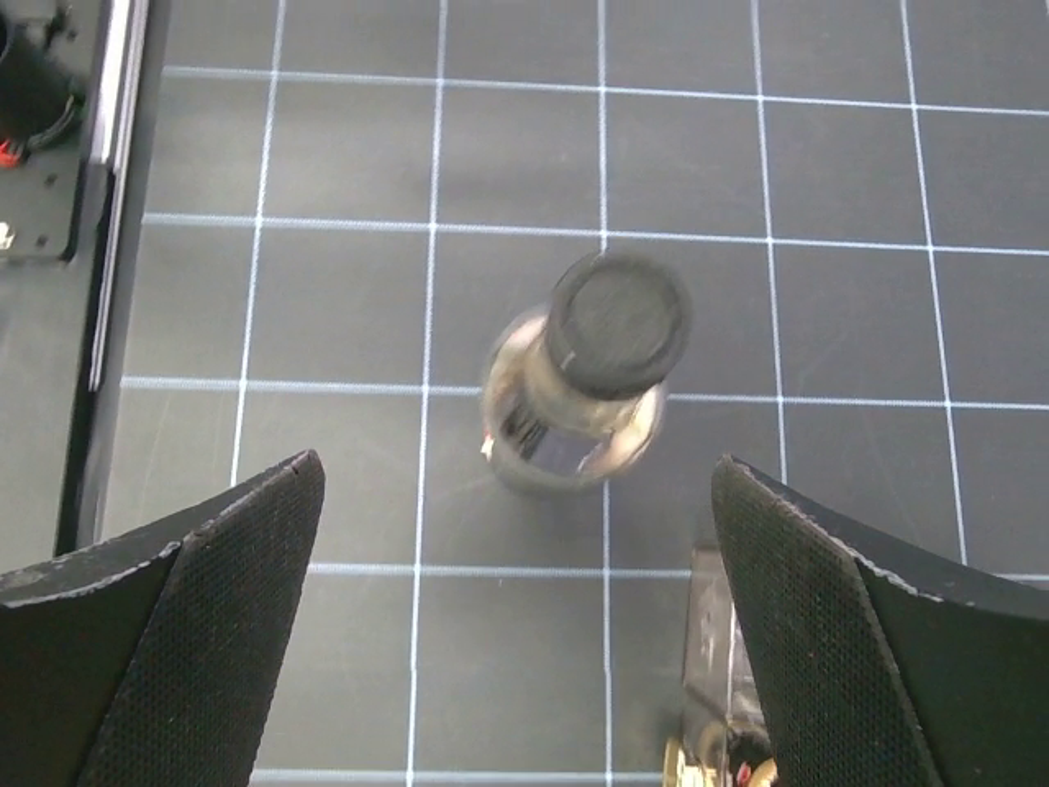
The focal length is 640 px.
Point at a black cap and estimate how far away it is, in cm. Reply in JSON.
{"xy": [620, 307], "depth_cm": 13.7}
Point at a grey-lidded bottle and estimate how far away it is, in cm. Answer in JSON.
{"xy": [574, 392], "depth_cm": 14.6}
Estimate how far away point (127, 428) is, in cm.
37.1
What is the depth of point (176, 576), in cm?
8.7
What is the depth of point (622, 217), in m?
0.41
